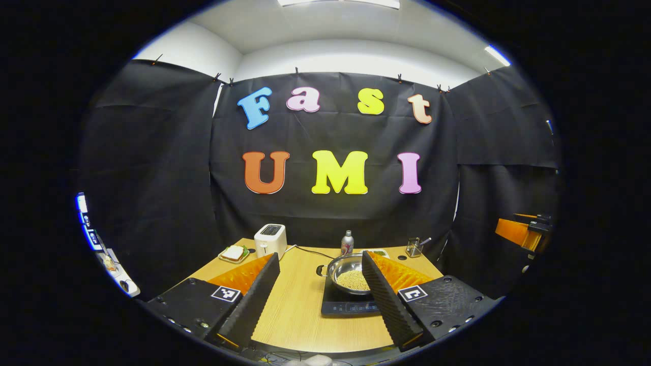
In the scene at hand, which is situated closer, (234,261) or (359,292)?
(359,292)

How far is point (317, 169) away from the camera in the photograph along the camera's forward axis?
3.093ft

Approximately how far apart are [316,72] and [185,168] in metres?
1.10

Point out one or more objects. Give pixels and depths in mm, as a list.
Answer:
- induction cooktop (350, 304): 364 mm

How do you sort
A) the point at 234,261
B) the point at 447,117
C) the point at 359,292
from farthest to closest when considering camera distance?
the point at 447,117, the point at 234,261, the point at 359,292

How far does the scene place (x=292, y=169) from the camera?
94.4 cm

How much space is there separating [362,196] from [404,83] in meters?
0.99

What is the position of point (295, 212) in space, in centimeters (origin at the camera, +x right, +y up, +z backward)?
(-17.1, -18.0, -96.0)

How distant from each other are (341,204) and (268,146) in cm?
60.0

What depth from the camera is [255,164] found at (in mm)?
946

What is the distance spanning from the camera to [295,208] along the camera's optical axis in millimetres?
959

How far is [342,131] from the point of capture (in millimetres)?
923

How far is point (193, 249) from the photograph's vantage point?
698 mm

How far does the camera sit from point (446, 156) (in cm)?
87.9

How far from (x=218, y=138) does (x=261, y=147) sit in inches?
14.85

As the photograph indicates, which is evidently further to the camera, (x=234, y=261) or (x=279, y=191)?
(x=279, y=191)

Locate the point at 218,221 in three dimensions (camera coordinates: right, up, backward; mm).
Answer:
(-756, -293, -972)

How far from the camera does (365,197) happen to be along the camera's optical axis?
942mm
